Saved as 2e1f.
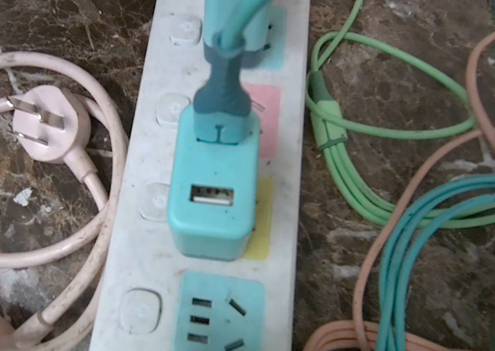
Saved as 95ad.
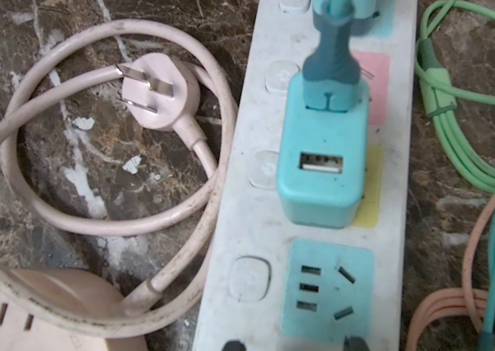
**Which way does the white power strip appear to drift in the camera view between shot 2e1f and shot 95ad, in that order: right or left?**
Right

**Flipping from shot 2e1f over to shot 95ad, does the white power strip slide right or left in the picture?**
Right

